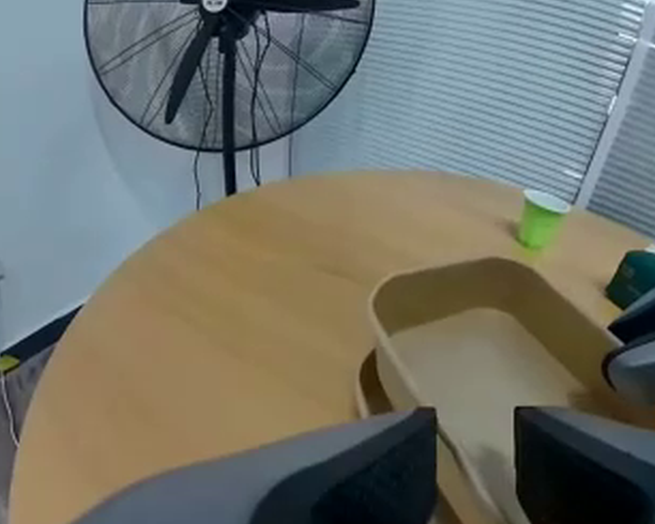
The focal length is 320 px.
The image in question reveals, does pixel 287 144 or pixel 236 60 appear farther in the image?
pixel 287 144

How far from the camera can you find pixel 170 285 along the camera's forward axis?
31.7 cm

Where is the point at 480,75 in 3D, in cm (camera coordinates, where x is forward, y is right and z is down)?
(71.3, 36.3, -50.3)

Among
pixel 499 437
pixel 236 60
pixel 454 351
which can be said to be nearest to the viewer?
pixel 499 437

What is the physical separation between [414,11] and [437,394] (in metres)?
1.02

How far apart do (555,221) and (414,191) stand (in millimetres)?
251

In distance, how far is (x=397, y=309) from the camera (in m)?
0.15

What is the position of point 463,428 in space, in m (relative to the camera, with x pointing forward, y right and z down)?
(0.125, 0.054, 0.075)

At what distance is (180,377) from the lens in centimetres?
23.6

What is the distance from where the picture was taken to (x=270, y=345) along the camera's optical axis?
26.3cm

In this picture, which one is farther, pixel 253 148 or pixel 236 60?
pixel 253 148

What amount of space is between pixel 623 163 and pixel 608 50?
0.930 ft

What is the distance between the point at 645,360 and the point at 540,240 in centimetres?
36.7

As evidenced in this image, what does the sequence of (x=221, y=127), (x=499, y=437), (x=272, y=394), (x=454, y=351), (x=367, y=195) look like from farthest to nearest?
(x=221, y=127) > (x=367, y=195) > (x=272, y=394) > (x=454, y=351) > (x=499, y=437)

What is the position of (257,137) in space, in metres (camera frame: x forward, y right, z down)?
(0.952, -0.212, -0.348)

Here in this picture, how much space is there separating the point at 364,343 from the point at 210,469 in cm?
20.5

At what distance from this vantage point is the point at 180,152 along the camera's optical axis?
114.0 cm

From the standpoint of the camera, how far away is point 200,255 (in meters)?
0.36

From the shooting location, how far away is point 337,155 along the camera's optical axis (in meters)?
1.16

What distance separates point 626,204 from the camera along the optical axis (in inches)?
21.39

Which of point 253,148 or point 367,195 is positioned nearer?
point 367,195

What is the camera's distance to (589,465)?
0.05 metres

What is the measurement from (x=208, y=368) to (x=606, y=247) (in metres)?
0.60
